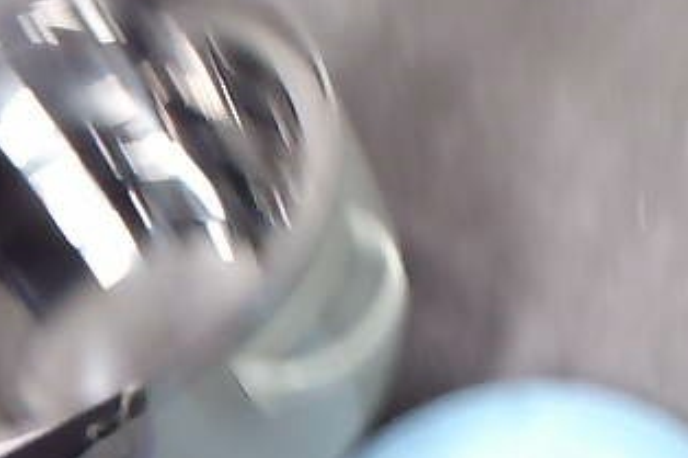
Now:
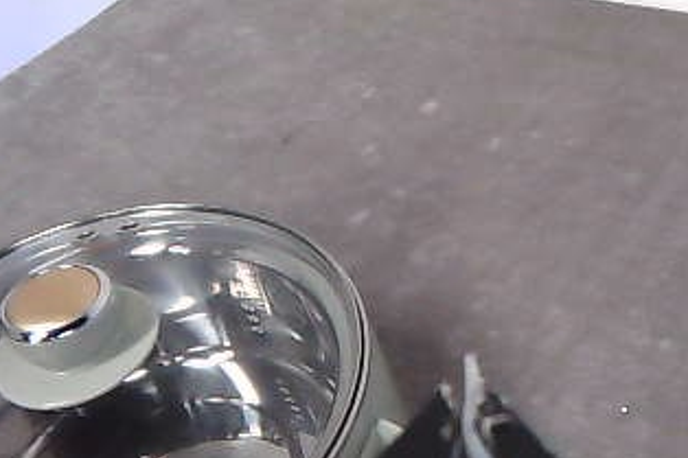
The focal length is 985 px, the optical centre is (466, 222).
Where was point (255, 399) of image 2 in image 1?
[220, 212]
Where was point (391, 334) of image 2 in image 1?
[377, 131]
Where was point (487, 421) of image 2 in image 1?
on the gripper
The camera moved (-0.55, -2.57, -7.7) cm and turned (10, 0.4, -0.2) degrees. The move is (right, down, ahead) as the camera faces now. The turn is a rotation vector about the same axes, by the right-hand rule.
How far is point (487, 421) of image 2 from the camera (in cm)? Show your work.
Same point in image 1: it moves with the camera, so can't triangulate
Estimated depth ~ 11.6 cm
